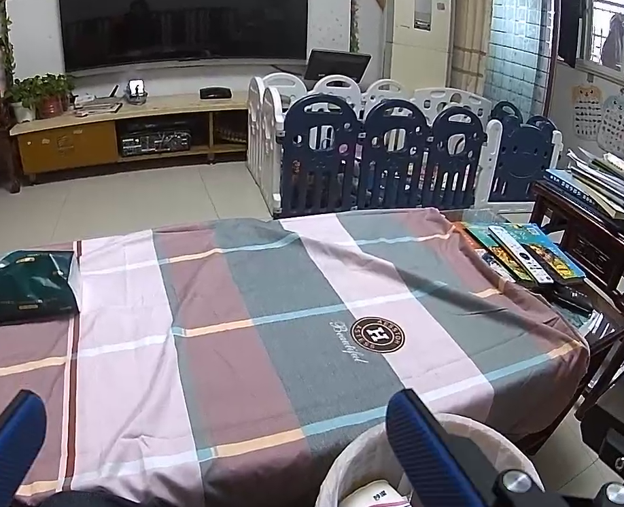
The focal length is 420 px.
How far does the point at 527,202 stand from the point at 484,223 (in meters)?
1.740

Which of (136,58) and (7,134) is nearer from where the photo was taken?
(7,134)

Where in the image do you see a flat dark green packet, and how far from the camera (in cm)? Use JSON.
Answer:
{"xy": [31, 289], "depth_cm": 52.4}

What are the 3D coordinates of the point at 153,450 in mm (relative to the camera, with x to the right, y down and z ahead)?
(-164, 215, 393)

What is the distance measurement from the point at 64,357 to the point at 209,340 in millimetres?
209

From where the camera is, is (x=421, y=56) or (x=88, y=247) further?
(x=421, y=56)

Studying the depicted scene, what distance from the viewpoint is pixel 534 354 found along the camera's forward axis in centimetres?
61.0

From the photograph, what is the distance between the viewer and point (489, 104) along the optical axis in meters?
2.835

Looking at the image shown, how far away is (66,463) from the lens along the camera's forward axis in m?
0.354

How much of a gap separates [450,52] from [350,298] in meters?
2.705

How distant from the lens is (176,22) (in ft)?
7.707

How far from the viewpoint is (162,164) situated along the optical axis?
8.258ft

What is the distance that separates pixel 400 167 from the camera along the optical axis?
2013mm

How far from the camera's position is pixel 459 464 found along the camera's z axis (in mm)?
86

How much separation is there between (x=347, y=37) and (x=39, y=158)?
2326mm

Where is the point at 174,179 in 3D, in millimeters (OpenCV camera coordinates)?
(-791, -444, 2324)

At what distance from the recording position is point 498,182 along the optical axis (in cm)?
225.3

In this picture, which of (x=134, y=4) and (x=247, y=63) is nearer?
(x=134, y=4)
